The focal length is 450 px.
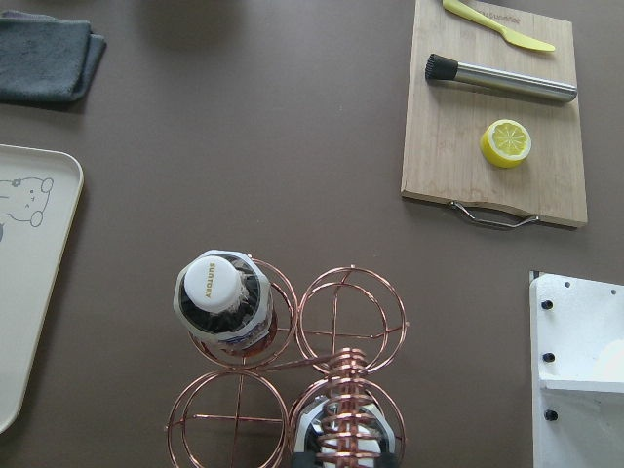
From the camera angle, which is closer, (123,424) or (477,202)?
(123,424)

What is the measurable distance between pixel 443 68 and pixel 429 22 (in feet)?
0.35

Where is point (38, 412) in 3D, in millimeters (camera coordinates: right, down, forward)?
(-268, 172, 441)

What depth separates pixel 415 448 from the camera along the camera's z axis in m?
0.47

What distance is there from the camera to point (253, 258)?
51.6 centimetres

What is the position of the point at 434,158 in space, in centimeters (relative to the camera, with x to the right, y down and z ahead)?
(15.3, -9.8, 57.0)

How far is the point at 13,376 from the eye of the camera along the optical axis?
44.7 centimetres

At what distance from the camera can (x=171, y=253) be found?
50.7 cm

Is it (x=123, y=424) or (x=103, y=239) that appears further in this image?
(x=103, y=239)

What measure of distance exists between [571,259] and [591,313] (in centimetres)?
7.0

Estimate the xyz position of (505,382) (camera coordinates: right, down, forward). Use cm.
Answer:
(21.5, 16.3, 50.5)

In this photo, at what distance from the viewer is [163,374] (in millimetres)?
466

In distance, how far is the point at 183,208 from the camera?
0.53 meters

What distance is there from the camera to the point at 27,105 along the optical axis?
1.787ft

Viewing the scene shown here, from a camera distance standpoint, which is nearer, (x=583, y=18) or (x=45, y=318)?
(x=45, y=318)

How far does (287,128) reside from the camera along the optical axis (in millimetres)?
576

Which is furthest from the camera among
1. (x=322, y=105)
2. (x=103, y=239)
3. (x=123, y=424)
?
(x=322, y=105)

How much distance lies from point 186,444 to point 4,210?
0.32 meters

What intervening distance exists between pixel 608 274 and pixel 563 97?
0.24 meters

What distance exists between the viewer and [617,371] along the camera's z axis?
499 mm

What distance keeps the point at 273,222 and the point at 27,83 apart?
0.34m

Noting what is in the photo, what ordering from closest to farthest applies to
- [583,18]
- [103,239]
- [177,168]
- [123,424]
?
[123,424] → [103,239] → [177,168] → [583,18]

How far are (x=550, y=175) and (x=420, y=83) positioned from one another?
0.21 metres
